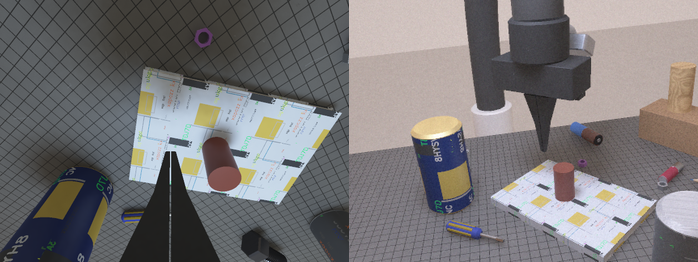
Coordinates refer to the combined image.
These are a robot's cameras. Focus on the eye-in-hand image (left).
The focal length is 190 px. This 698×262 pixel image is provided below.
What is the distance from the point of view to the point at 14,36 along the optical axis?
0.160 meters

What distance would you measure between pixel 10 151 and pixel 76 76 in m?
0.126

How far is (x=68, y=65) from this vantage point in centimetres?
17.0

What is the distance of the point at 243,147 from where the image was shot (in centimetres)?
19.6

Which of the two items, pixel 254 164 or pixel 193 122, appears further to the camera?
pixel 254 164

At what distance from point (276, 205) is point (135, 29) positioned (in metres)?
0.264

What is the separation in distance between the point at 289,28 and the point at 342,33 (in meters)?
0.043

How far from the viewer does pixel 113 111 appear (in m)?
0.191

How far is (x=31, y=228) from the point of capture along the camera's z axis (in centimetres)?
15.5

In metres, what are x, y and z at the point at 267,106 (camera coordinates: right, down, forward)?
(0.084, -0.022, 0.174)

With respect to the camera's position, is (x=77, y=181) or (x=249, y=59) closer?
(x=249, y=59)

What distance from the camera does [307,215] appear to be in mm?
262

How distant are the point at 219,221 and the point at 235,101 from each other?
0.183 meters

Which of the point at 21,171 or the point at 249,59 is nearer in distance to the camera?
the point at 249,59

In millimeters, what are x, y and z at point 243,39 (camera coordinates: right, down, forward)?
(57, -75, 158)

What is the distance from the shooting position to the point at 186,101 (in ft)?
0.565

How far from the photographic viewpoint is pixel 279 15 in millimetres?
150

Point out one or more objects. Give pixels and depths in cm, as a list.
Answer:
- screwdriver [132, 216]: 25.0 cm
- nut [209, 37]: 15.2 cm
- can [63, 220]: 16.3 cm
- book [232, 116]: 17.9 cm
- bolt [260, 249]: 25.4 cm
- cylinder [220, 165]: 15.3 cm
